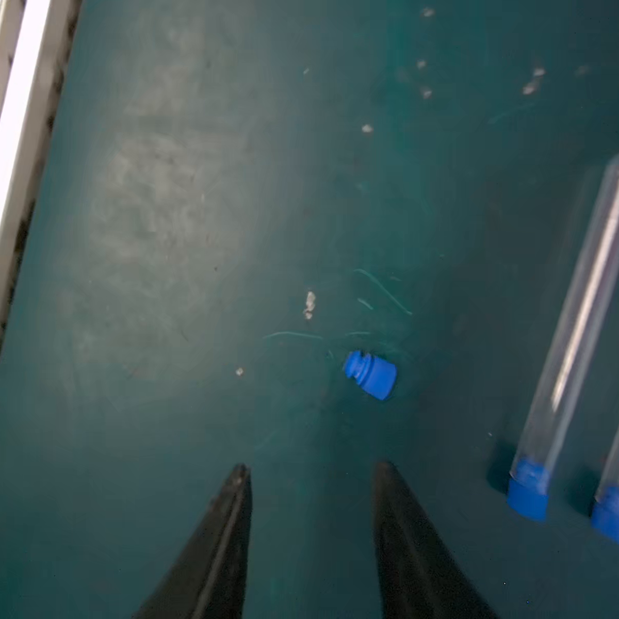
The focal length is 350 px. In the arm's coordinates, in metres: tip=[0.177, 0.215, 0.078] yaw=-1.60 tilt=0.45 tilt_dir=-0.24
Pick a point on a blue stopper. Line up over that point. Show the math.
Blue stopper: at (374, 372)
Going straight down, the gripper lands at: (291, 404)
Error right in the image ≈ 0.038 m
Error up in the image ≈ 0.014 m
Image right, in the arm's axes = (cos(yaw), sin(yaw)) = (cos(-1.60), sin(-1.60)) = (-0.029, -1.000)
Image up, in the arm's axes = (-sin(yaw), cos(yaw)) = (1.000, -0.029)
Move = error right × image right + error up × image up = 0.038 × (-0.029, -1.000) + 0.014 × (1.000, -0.029) = (0.013, -0.038) m
Target = tip + move = (0.177, 0.215) + (0.013, -0.038) = (0.190, 0.177) m
Length of the move = √(0.013² + (-0.038)²) = 0.040 m
Lined up before the move (within 0.02 m)? 0.040 ≥ 0.02, so no
